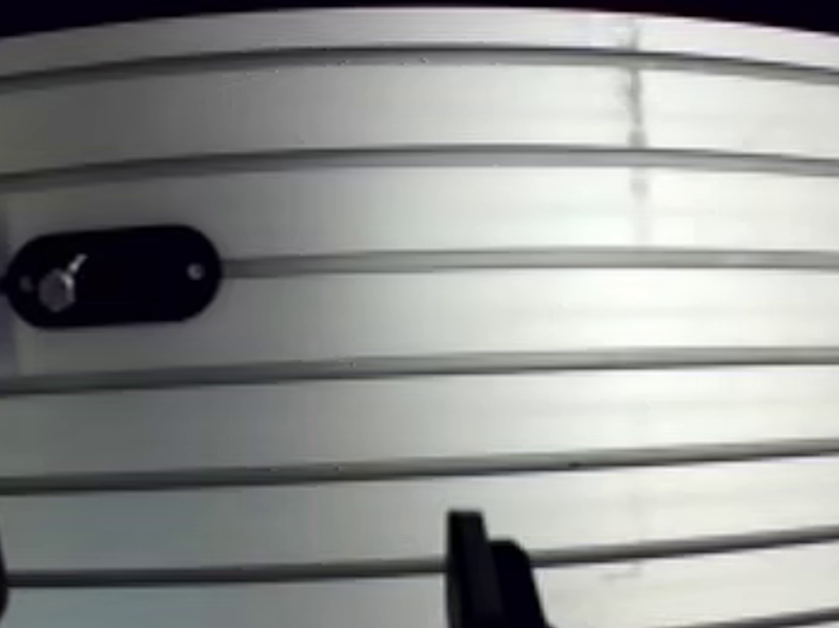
**Width of the black oval fixture greater than 9 cm? Return a boolean.**
false

